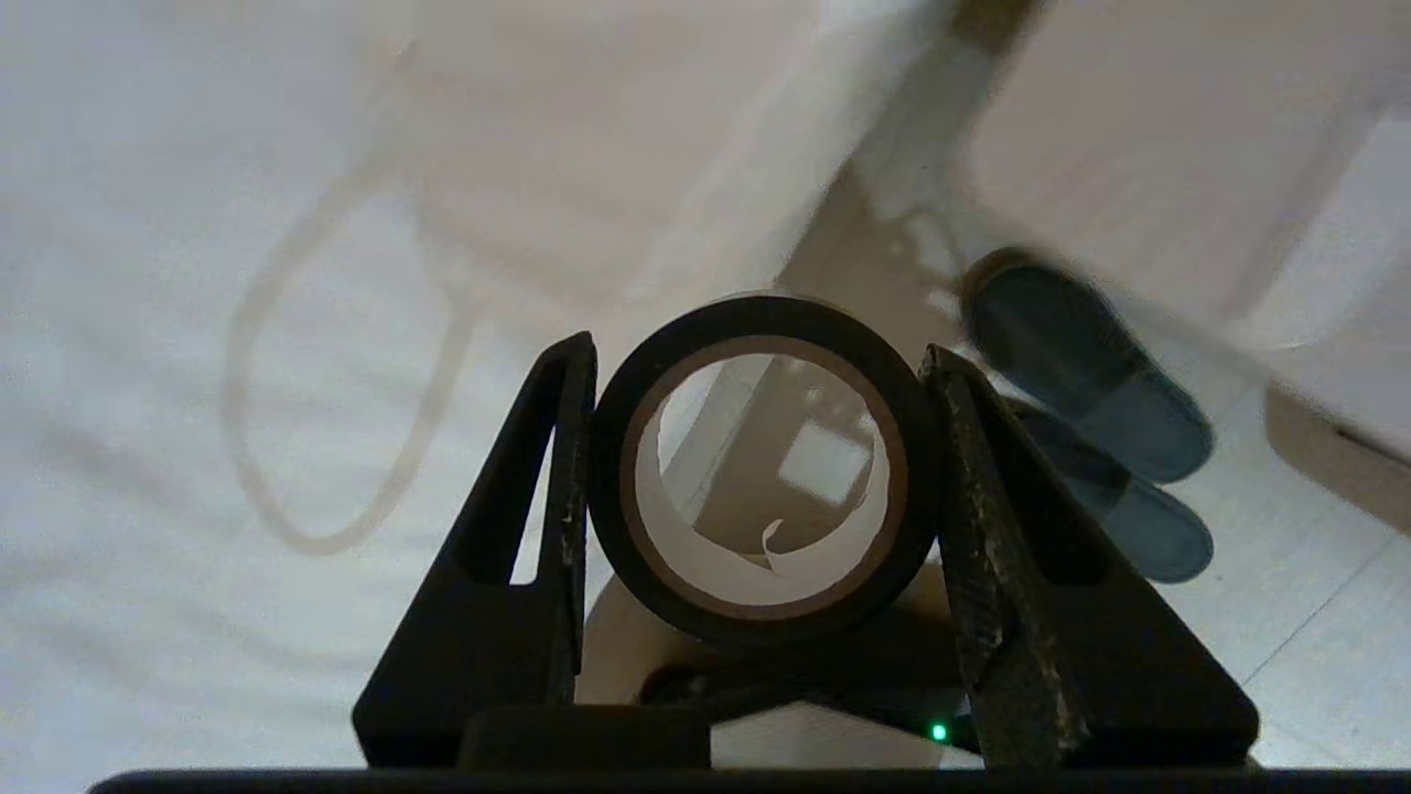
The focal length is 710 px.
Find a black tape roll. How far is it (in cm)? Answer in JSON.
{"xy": [762, 323], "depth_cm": 9.0}
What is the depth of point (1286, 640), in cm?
64.6
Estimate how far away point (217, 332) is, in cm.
18.4
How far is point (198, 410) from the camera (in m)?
0.194
